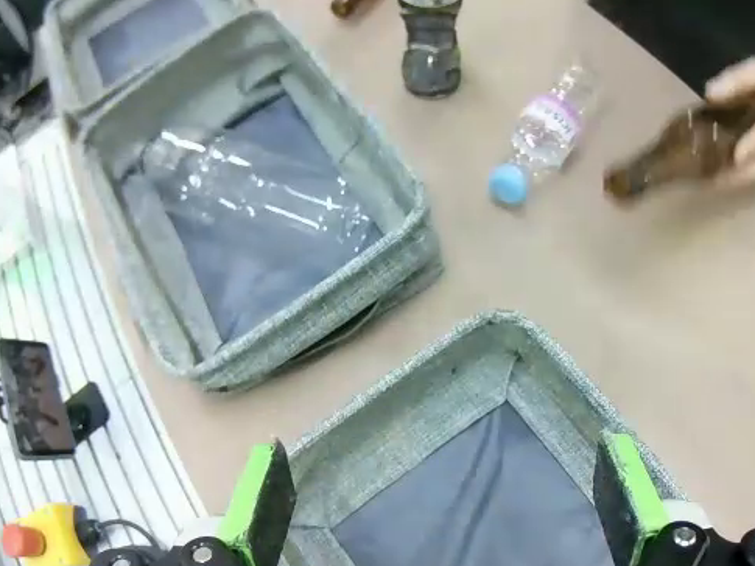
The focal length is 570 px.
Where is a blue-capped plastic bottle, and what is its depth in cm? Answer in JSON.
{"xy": [548, 126], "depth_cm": 49.3}
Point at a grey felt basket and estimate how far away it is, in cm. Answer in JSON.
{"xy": [248, 59], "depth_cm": 47.0}
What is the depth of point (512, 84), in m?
0.56
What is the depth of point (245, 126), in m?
0.51
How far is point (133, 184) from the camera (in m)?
0.48
